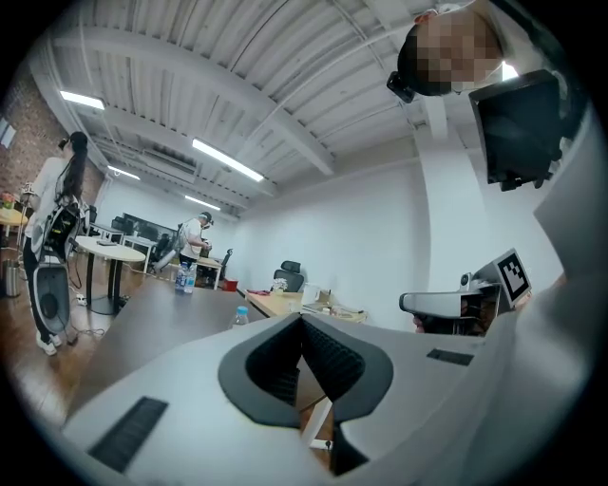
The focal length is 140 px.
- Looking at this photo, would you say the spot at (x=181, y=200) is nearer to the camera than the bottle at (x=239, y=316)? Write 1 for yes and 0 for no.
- 0
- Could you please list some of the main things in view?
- People, tables, bottles, chairs, ceiling lights
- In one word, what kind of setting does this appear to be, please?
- Office
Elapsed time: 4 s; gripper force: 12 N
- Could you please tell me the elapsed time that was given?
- The elapsed time given was 4 s.
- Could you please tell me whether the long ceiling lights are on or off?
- On
